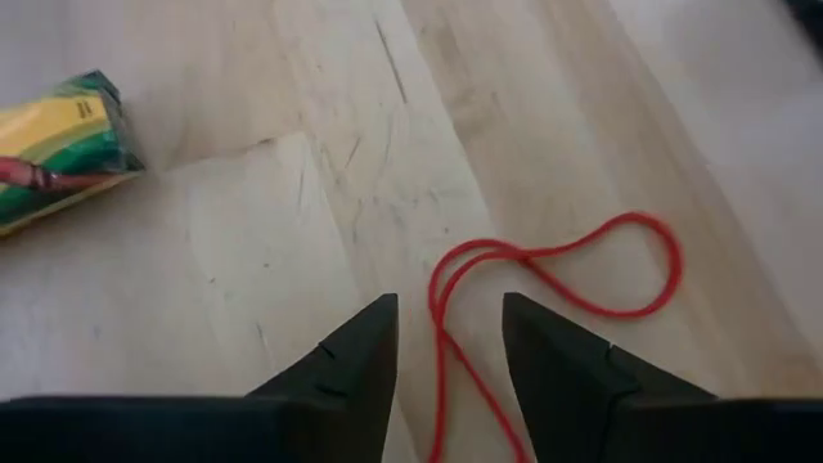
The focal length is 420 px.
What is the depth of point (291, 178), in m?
0.128
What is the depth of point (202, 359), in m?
0.114
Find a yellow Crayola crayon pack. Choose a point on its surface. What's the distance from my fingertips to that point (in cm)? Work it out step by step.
Where the fingertips would meet: at (453, 308), depth: about 11.0 cm
Yellow Crayola crayon pack: at (67, 153), depth: about 10.3 cm
Ahead = object depth - fingertip depth = 10.3 - 11.0 = -0.7 cm
Right of the fingertips: about -9.7 cm
Down from the fingertips: about -4.0 cm
Total distance = sqrt(ahead^2 + right^2 + down^2) = sqrt((-0.7)^2 + (-9.7)^2 + (-4.0)^2) = 10.5 cm
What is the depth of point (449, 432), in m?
0.115
